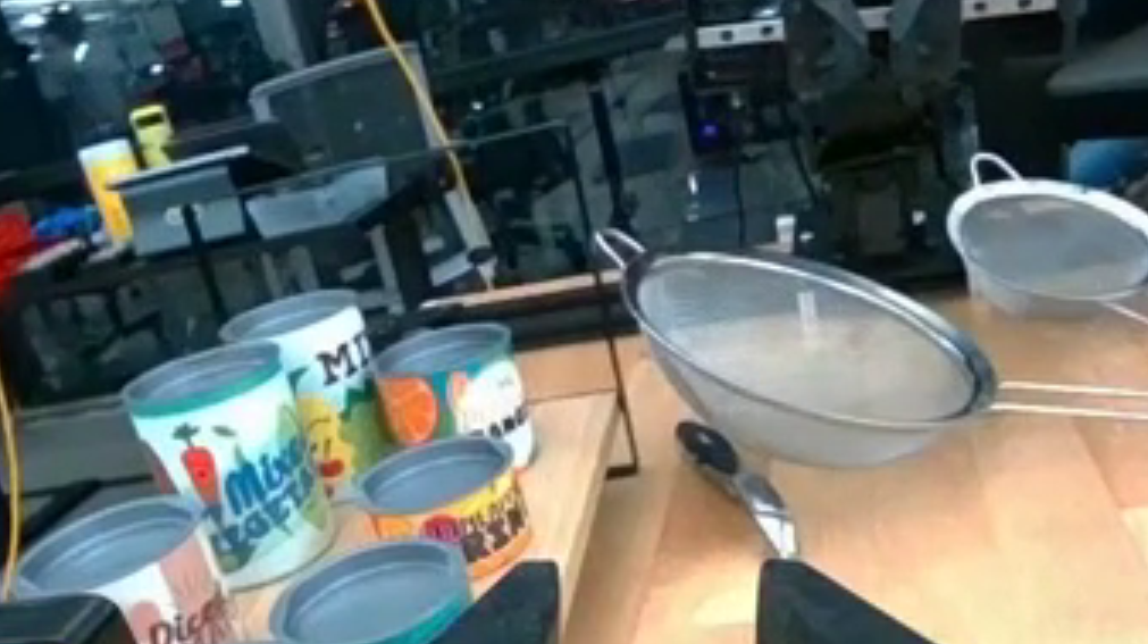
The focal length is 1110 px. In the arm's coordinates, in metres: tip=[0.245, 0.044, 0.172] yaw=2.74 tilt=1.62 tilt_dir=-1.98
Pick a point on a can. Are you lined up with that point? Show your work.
Can: pixel (212, 403)
Where the gripper would land if lowered vertically: below the picture
Gap right in the picture ≈ -0.152 m
Gap up in the picture ≈ 0.302 m
Picture right, in the arm's axes = (cos(yaw), sin(yaw)) = (cos(2.74), sin(2.74)) = (-0.920, 0.391)
Picture up, in the arm's axes = (-sin(yaw), cos(yaw)) = (-0.391, -0.920)
Move = gap right × picture right + gap up × picture up = -0.152 × (-0.920, 0.391) + 0.302 × (-0.391, -0.920) = (0.022, -0.337) m
New position = tip + move = (0.245, 0.044) + (0.022, -0.337) = (0.267, -0.293) m
Distance to move = √(0.022² + (-0.337)²) = 0.338 m
Lined up (within 0.02 m)? 0.338 ≥ 0.02, so no
